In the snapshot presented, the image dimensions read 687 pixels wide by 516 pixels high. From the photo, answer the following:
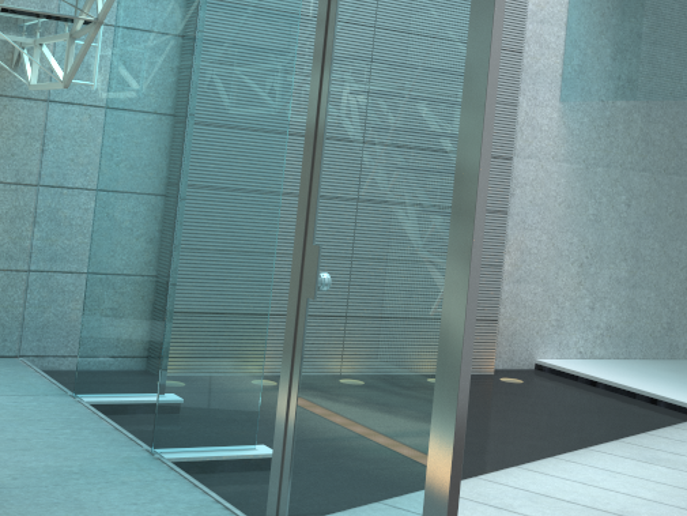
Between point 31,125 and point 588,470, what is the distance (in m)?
3.04

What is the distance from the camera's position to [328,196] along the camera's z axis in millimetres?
3205

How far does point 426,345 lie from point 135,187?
213 cm

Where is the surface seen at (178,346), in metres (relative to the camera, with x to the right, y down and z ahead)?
(-0.54, 0.28, 4.09)

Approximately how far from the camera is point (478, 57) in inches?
102

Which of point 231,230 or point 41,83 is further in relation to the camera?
point 41,83

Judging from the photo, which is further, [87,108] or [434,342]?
[87,108]

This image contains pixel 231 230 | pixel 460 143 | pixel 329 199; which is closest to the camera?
pixel 460 143

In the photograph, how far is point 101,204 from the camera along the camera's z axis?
4.94 m

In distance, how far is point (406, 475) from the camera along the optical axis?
2.80 meters

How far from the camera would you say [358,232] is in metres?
3.05

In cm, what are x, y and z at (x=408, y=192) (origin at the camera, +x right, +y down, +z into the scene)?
(15, -15, 285)

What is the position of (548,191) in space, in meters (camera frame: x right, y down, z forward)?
(1.25, -0.40, 7.29)

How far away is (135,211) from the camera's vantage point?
457cm

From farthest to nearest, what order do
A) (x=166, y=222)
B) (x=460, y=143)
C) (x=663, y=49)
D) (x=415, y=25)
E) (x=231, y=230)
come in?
(x=663, y=49) → (x=166, y=222) → (x=231, y=230) → (x=415, y=25) → (x=460, y=143)

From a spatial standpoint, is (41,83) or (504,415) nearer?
(41,83)

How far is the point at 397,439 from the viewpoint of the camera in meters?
2.83

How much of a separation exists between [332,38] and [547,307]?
14.5 feet

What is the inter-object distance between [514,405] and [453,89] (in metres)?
3.62

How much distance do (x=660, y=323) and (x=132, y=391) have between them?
439cm

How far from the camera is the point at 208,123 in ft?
13.1

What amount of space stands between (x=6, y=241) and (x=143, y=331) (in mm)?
1685

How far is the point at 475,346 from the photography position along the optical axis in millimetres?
6911
